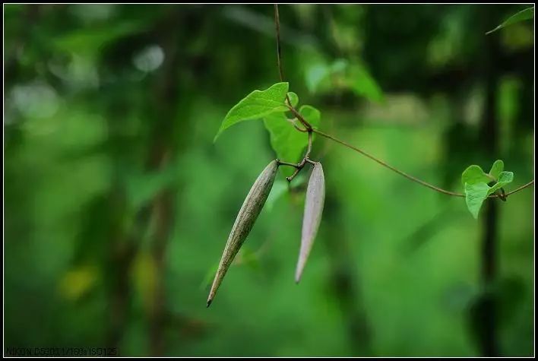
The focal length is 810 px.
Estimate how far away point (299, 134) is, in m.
0.554
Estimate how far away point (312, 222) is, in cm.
41.3
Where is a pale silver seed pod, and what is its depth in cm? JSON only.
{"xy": [311, 216], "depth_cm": 41.5}
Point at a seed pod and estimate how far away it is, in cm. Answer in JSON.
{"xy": [244, 223], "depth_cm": 42.1}
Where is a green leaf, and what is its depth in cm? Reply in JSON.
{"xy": [256, 106], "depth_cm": 48.2}
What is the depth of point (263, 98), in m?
0.479
